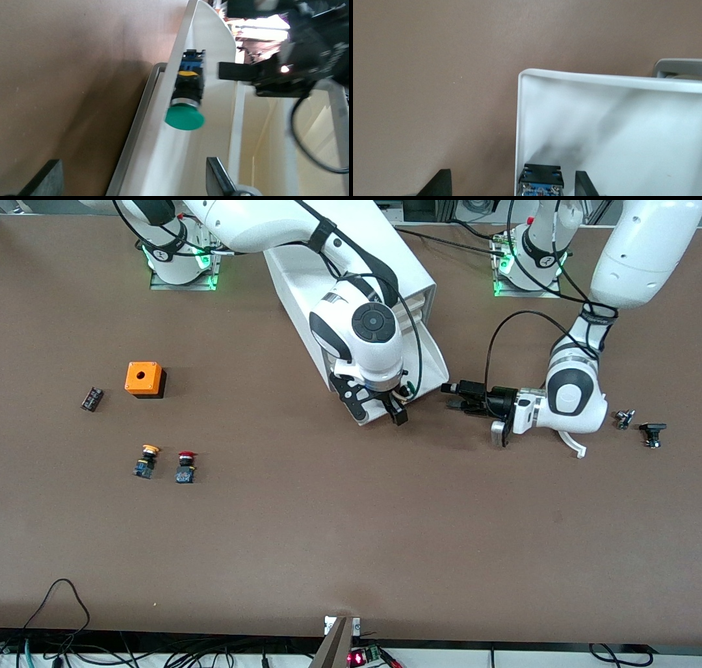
Horizontal alignment with the green-capped button located at (186, 99) requires moving which way, left or right? right
Teleop check — nudging the hand 2 centimeters forward, would it still be short of the green-capped button located at (186, 99)? Reply YES or NO. YES
